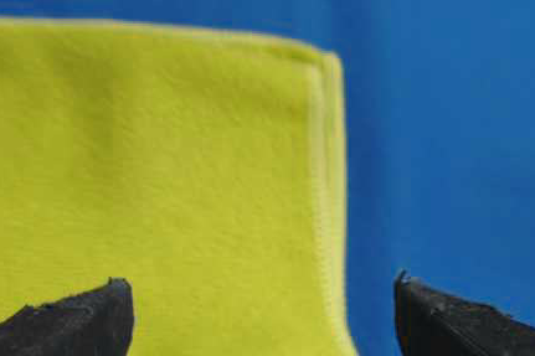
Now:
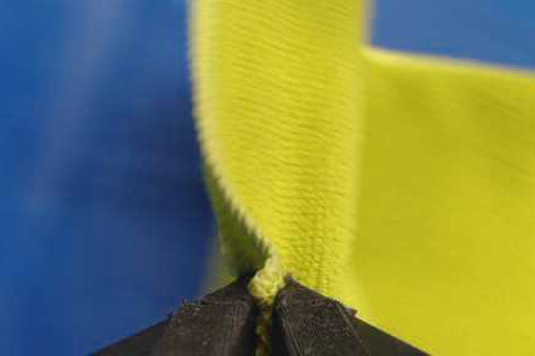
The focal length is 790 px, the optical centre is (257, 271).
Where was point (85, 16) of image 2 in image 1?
out of view
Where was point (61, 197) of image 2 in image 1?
out of view
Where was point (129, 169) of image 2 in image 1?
out of view
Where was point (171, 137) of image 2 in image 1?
out of view
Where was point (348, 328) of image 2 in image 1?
on the gripper
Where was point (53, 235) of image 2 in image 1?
out of view
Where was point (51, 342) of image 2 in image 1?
out of view
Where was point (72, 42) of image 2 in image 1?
out of view
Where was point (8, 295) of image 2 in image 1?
out of view
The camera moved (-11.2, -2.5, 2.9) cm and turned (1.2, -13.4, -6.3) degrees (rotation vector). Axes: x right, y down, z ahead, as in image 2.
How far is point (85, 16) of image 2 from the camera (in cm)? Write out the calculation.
Same point in image 1: out of view, so can't triangulate
Depth by eye ≈ 28.9 cm
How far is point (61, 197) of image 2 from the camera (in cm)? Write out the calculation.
Same point in image 1: out of view, so can't triangulate
Depth by eye ≈ 26.4 cm
